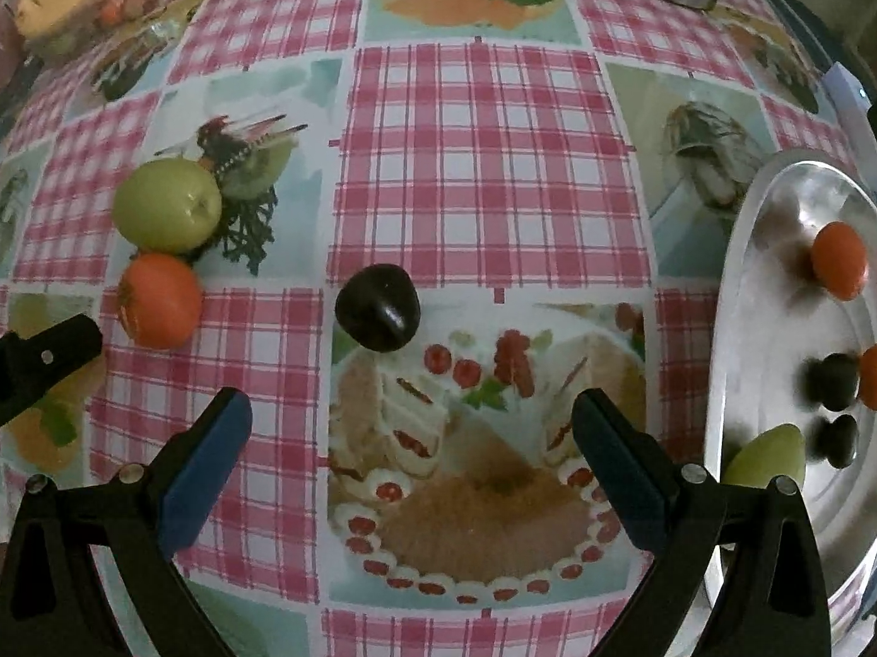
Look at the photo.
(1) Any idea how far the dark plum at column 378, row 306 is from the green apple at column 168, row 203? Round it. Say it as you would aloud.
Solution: nine centimetres
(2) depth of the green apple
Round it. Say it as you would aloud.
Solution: twelve centimetres
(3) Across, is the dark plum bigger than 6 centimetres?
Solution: no
